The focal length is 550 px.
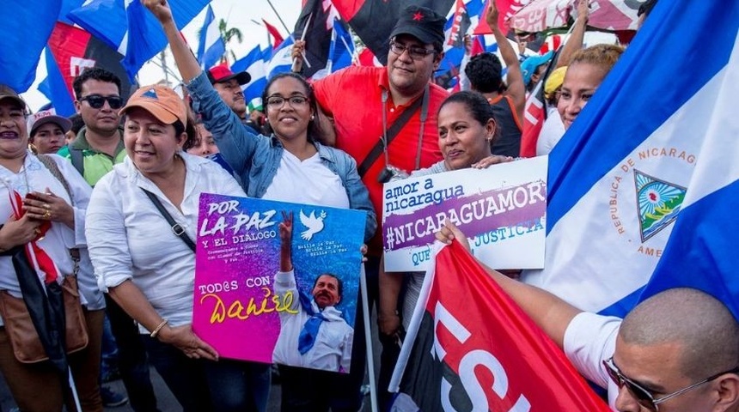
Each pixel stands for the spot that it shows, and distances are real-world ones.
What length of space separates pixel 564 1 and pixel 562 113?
133 inches

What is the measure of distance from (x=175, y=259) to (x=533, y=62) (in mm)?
4940

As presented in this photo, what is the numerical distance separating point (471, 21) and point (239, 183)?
709cm

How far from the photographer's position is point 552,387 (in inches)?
64.3

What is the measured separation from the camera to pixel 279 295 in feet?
7.97

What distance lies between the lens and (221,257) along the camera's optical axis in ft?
7.84

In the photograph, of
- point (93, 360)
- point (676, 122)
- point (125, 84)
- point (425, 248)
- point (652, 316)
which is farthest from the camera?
point (125, 84)

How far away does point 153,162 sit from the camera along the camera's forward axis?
2428 mm

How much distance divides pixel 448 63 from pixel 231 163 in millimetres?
7298

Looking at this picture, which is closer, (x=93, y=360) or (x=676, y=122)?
(x=676, y=122)

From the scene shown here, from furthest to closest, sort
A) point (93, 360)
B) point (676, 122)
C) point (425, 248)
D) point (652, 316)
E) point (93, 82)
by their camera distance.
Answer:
1. point (93, 82)
2. point (93, 360)
3. point (425, 248)
4. point (676, 122)
5. point (652, 316)

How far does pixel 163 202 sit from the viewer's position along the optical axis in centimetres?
243

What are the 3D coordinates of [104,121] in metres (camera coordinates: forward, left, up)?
(3.71, 1.78, 0.57)

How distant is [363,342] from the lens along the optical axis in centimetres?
298

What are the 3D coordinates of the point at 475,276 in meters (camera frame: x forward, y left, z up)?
(1.95, -0.37, -0.25)

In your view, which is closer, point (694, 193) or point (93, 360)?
point (694, 193)

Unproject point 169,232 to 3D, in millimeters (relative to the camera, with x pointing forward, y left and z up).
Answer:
(2406, 870, -114)

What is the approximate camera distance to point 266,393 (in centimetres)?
285

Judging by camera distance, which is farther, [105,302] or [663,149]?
[105,302]

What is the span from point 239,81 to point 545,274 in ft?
12.2

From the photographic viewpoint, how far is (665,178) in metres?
1.81

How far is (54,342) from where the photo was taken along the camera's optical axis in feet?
8.88

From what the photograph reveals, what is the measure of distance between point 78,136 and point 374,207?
2.28 meters
